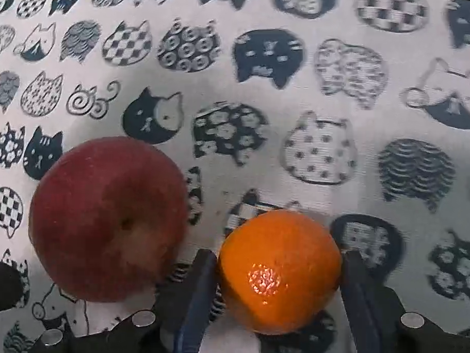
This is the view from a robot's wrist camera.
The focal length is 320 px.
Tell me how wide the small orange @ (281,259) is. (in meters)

I'd say 0.043 m.

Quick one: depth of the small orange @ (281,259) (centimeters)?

Approximately 10.0 cm.

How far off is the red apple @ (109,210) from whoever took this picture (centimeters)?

The depth is 10.0 cm.

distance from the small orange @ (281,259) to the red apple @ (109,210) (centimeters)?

approx 6.1 cm

